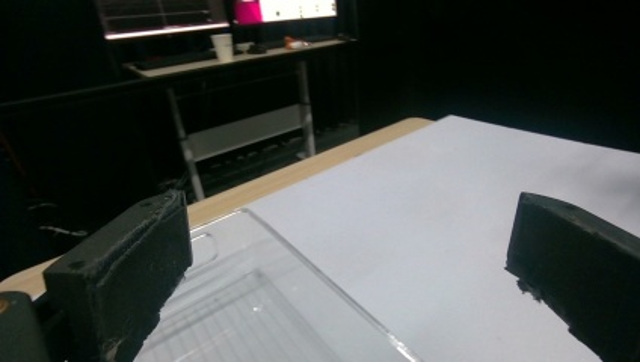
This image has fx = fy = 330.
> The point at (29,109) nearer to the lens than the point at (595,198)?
No
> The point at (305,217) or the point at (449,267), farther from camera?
point at (305,217)
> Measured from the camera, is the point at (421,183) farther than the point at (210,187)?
No
